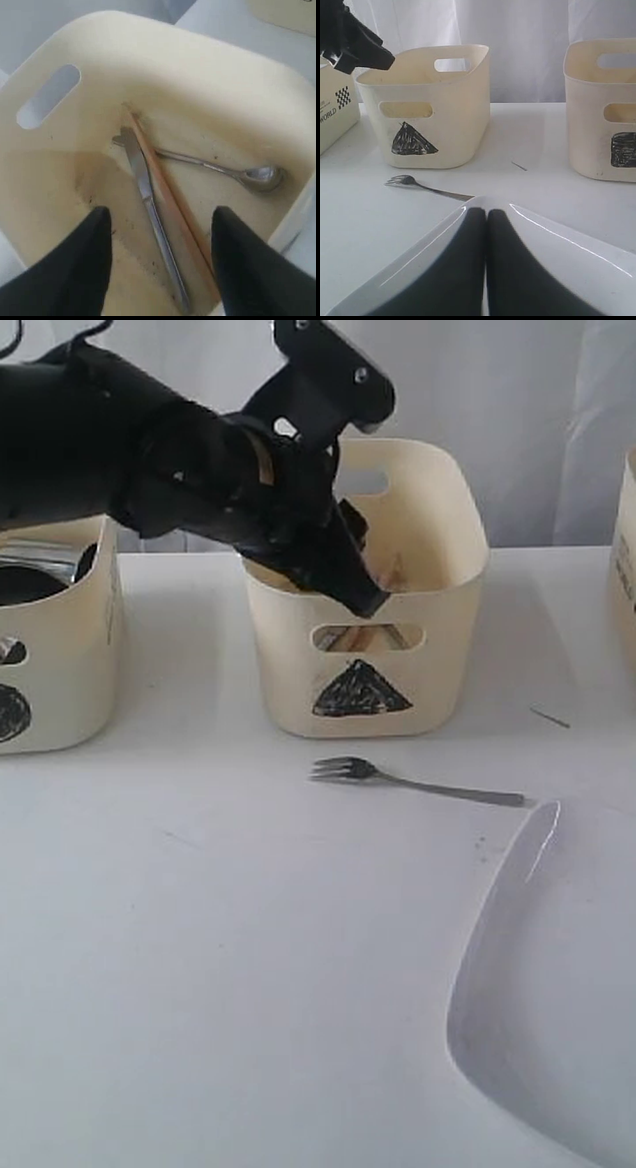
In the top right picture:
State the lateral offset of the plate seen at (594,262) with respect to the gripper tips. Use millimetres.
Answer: right 111 millimetres
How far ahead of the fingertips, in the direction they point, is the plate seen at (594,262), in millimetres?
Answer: around 166 millimetres
